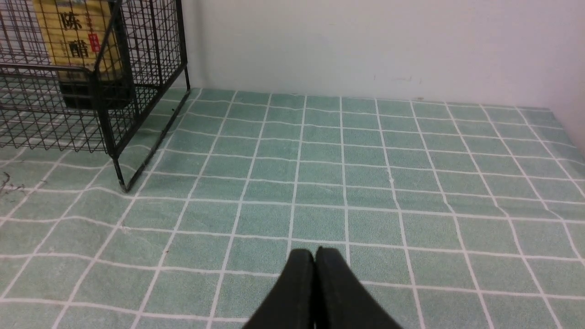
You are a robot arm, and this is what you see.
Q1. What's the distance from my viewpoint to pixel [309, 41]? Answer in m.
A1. Its depth is about 0.534 meters.

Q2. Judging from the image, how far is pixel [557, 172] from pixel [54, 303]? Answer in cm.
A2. Straight line: 47.5 centimeters.

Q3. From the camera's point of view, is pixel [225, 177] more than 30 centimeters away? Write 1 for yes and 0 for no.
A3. 1

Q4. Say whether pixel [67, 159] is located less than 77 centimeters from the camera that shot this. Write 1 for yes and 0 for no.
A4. 1

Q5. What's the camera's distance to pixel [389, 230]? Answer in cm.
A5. Roughly 35.7 centimeters.

